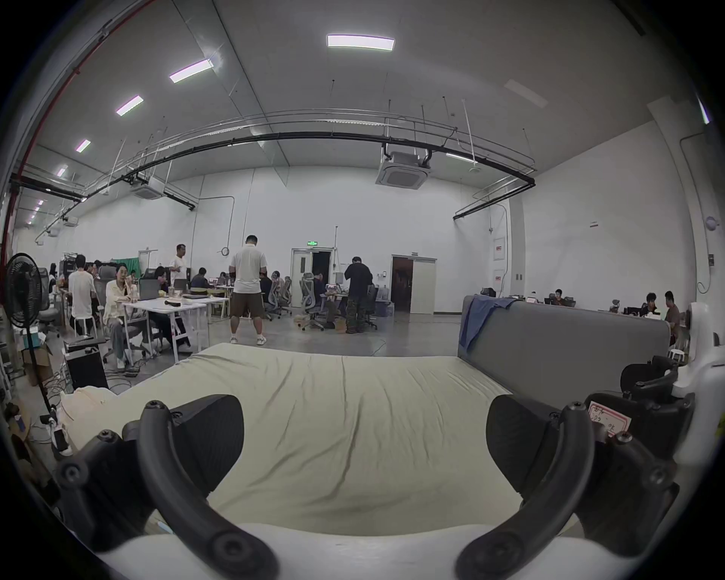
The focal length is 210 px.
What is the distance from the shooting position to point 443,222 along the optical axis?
7.544m

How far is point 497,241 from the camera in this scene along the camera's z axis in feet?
23.712

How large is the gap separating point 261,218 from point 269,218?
33.2cm

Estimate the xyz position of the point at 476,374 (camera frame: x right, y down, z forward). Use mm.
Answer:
(754, 554, 1235)

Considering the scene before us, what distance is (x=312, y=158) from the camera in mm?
6547

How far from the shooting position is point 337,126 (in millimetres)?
4675

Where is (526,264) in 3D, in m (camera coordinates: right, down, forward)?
(5.996, -0.961, 6.380)

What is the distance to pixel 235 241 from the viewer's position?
274.23 inches

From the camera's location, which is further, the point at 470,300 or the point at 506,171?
the point at 506,171

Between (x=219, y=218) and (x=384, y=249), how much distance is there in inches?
255.18

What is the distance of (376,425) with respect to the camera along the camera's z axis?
2.468ft

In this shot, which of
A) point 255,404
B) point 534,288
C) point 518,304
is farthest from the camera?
point 534,288

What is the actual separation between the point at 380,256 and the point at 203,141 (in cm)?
719.4

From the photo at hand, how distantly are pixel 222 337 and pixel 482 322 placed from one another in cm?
373.5

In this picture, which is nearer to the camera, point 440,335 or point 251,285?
point 251,285

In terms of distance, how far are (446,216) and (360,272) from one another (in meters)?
5.106

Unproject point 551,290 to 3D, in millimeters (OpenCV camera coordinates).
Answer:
(6085, -5, 5200)

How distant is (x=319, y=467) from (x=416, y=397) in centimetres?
62.6

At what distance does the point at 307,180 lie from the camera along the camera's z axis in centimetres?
708.9

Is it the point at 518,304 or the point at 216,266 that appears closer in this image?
the point at 518,304

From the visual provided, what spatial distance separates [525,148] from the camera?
13.403ft

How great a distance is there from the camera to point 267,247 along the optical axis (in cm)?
707.8

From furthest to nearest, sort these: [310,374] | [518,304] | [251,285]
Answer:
[251,285] > [310,374] > [518,304]
